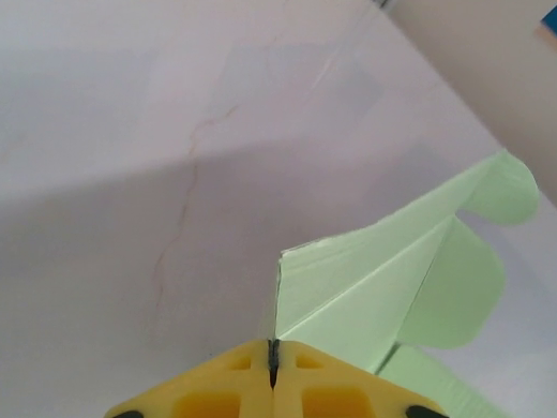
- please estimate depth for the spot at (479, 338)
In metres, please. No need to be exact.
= 0.36
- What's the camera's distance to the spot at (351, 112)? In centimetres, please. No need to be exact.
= 48
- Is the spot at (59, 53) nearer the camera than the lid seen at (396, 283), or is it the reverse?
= lid seen at (396, 283)
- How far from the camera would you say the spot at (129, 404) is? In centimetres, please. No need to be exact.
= 7
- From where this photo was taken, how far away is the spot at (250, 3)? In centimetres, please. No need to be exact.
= 51
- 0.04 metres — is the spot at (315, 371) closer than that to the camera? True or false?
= false
